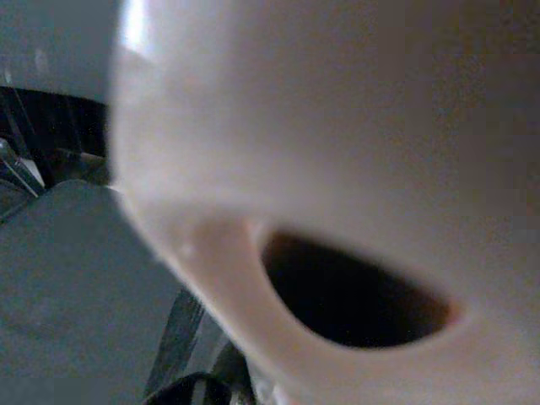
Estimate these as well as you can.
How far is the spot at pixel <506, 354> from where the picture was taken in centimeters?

7.5 centimetres

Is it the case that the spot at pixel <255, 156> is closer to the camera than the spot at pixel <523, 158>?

no

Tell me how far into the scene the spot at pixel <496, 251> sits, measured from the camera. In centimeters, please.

8.0 centimetres

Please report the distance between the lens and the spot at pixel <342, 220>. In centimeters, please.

8.3 centimetres

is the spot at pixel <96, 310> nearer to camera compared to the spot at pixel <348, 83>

no

